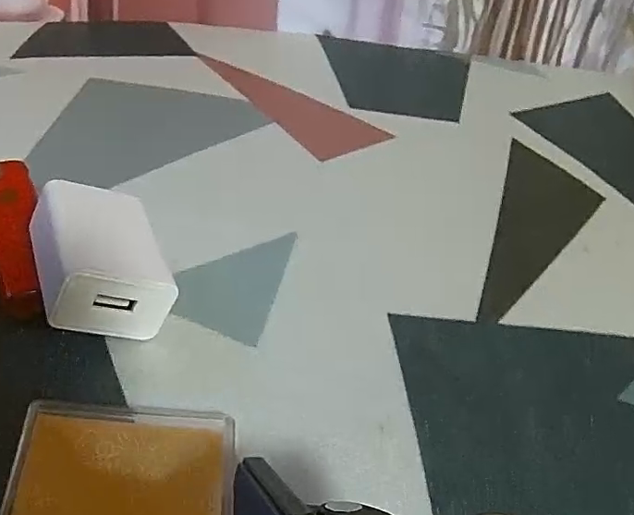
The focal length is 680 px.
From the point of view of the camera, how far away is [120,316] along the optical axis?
20.0 cm

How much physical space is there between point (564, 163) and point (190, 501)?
0.291 metres

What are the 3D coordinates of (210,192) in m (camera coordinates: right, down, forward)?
(-0.044, -0.027, 0.284)

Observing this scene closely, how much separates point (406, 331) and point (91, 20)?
342mm

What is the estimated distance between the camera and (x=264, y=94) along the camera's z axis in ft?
1.210

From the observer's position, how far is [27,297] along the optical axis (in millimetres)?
208

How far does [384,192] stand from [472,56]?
221 millimetres

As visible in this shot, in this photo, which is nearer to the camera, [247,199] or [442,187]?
[247,199]

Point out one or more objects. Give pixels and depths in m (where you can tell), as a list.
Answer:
- orange case (118,480)
- counter (471,260): 0.275 m

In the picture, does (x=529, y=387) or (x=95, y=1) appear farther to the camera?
(x=95, y=1)

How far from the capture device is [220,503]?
14.5cm

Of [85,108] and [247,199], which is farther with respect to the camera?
[85,108]

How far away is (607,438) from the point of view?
0.691ft

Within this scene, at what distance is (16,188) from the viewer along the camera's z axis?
0.820 feet

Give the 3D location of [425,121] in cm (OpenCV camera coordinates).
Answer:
(6.1, -7.3, 37.1)

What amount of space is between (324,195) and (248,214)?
3.8 cm

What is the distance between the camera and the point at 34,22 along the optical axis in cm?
42.8

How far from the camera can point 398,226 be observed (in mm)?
286
